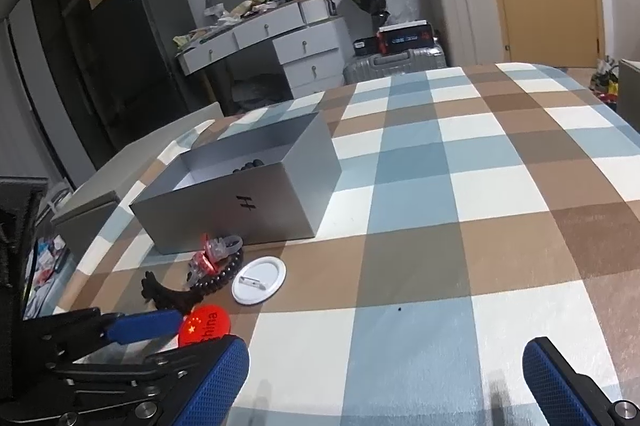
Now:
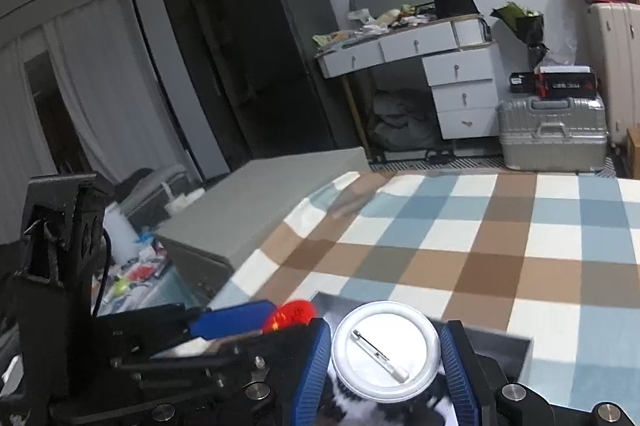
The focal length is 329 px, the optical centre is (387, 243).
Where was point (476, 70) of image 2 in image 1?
[322, 42]
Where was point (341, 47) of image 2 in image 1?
[199, 42]
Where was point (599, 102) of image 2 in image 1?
[438, 49]
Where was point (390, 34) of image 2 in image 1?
[243, 23]
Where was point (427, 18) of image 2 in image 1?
[276, 3]
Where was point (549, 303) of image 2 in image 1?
[357, 133]
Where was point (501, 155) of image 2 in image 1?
hidden
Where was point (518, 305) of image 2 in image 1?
[332, 141]
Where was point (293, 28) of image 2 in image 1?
[155, 32]
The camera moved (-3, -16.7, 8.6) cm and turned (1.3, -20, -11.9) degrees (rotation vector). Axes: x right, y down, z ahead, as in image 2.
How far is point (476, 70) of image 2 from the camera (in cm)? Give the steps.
Match in image 1: (322, 42)
Lens distortion: too large to triangulate
Estimated depth ≈ 137.3 cm
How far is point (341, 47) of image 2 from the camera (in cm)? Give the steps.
Match in image 1: (199, 42)
Lens distortion: too large to triangulate
Estimated depth ≈ 157.0 cm
